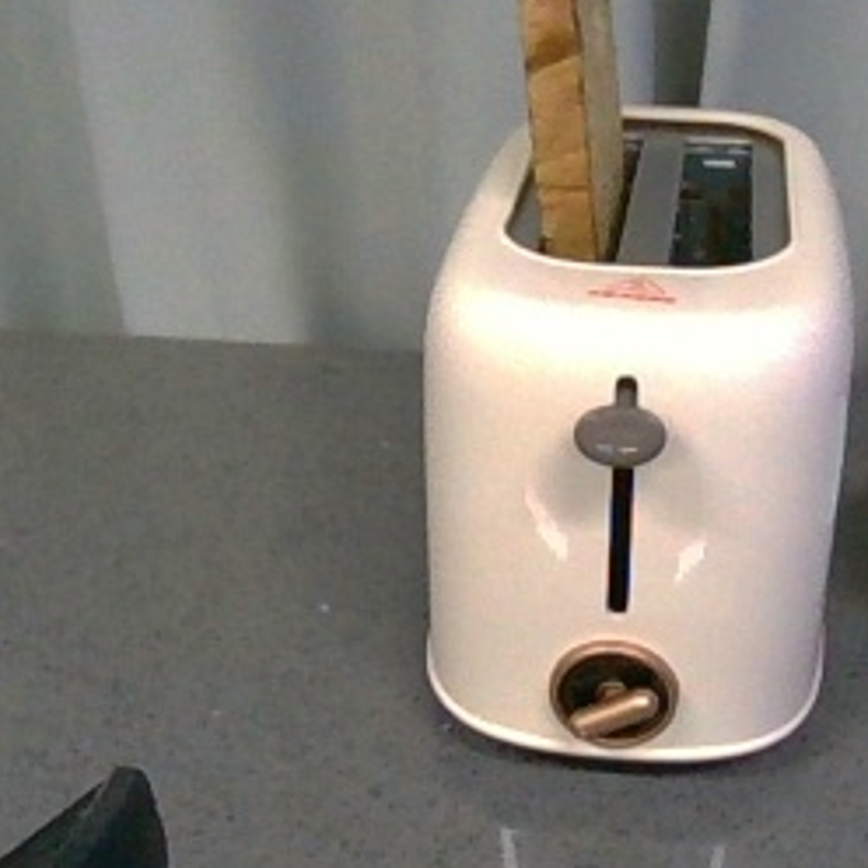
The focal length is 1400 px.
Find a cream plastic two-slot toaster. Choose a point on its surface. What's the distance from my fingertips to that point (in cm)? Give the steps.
Where the fingertips would meet: at (705, 828), depth ~ 10.2 cm
Cream plastic two-slot toaster: at (635, 411), depth ~ 36.6 cm
Forward = object depth - fingertip depth = 36.6 - 10.2 = 26.4 cm
Right of the fingertips ~ 0.5 cm
Down from the fingertips ~ -5.3 cm
Total distance = sqrt(forward**2 + right**2 + down**2) = sqrt(26.4**2 + 0.5**2 + (-5.3)**2) = 26.9 cm
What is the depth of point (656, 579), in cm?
40.4
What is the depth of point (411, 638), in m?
0.521
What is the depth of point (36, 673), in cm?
50.0
